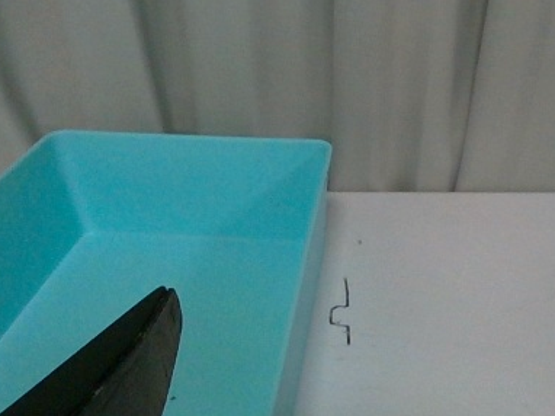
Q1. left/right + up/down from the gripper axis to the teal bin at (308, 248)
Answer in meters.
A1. 0.036 meters to the left / 0.157 meters down

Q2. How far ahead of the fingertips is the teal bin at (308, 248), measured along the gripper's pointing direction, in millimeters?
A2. about 216 millimeters

